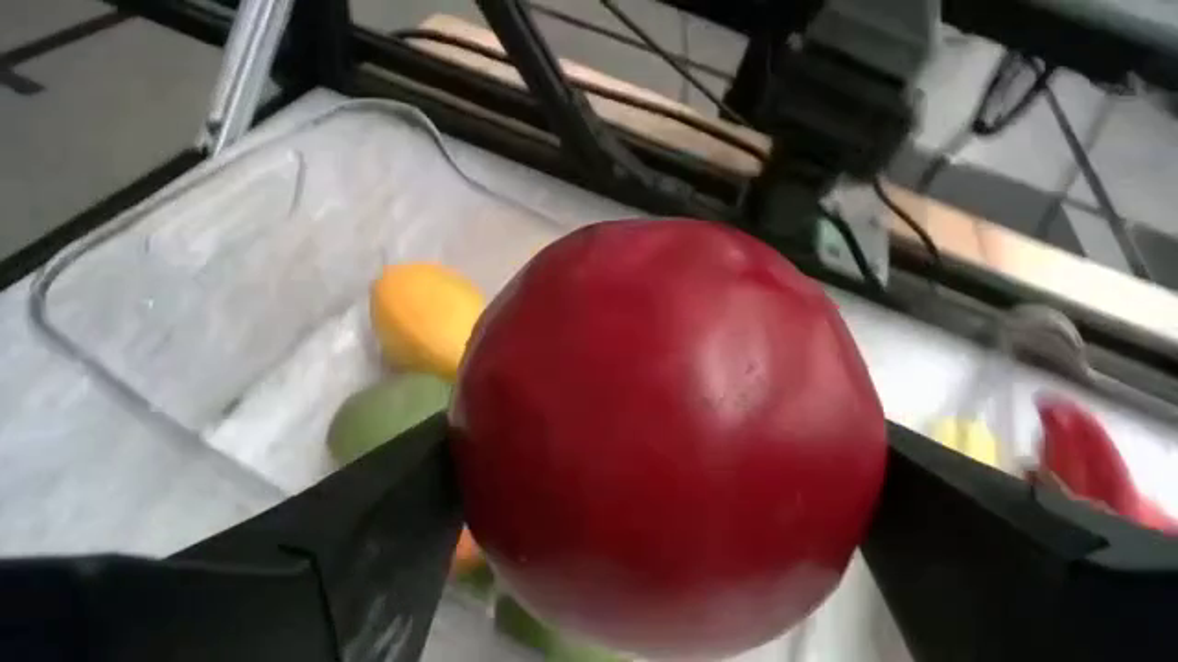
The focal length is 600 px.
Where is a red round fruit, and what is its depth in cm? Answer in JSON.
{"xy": [667, 427], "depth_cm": 7.1}
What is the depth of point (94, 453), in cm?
26.4
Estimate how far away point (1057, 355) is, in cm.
42.7
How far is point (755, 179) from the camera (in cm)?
43.5
